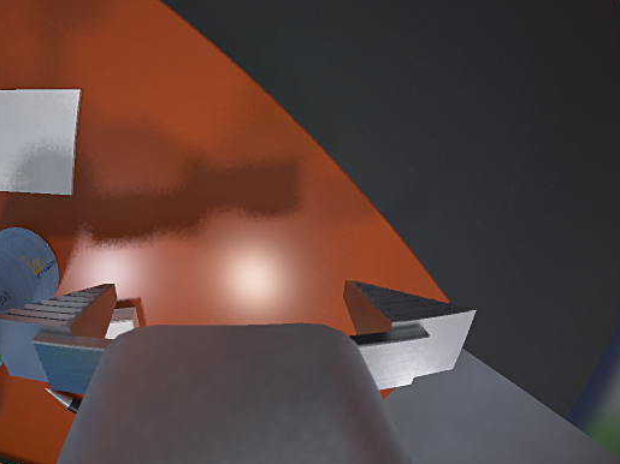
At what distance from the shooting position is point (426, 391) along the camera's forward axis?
47.7cm

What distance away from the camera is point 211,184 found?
0.185 meters

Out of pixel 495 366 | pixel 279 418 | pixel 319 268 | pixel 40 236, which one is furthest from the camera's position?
pixel 495 366

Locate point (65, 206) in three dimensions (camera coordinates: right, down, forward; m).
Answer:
(-0.136, -0.014, 0.153)

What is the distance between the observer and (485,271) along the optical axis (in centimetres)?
132.8

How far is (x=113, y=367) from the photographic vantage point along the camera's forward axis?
6.3 centimetres

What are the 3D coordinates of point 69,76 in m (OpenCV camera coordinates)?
(-0.130, -0.088, 0.139)

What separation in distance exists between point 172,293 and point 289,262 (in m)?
0.075

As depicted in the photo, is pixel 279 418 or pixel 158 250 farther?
pixel 158 250

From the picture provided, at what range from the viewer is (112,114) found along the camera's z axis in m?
0.154

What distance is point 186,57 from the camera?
0.163 meters

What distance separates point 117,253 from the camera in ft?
0.560

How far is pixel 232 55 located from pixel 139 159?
2.455 feet

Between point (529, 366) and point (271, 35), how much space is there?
2292 millimetres

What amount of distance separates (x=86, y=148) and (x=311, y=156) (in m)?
0.133

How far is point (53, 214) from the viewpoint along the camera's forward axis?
151mm

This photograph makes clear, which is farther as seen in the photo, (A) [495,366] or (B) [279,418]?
(A) [495,366]
